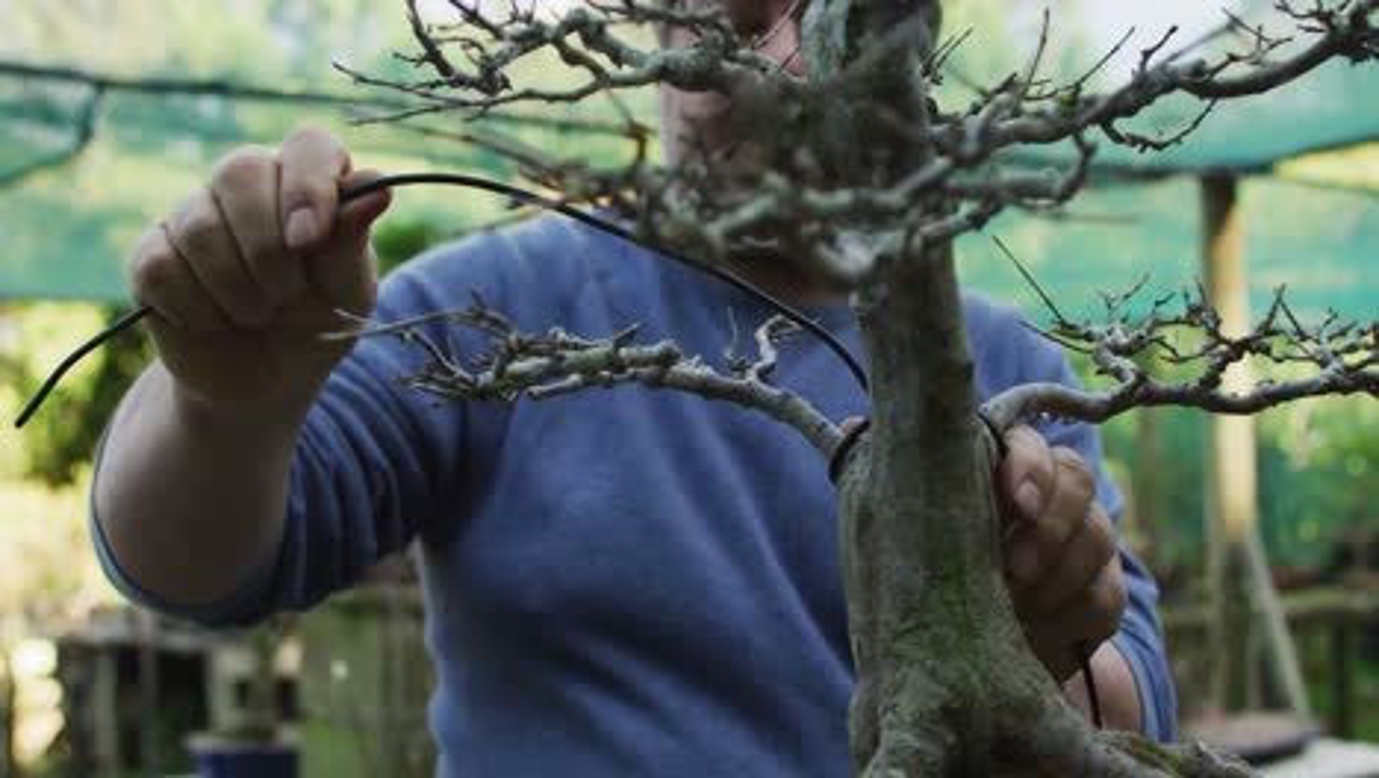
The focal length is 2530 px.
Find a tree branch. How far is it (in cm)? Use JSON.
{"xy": [590, 366], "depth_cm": 119.1}
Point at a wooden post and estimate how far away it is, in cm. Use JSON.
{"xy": [1239, 481], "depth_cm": 437.0}
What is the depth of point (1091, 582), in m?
1.29
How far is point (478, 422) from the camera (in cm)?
166.3
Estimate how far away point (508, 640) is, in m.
1.62
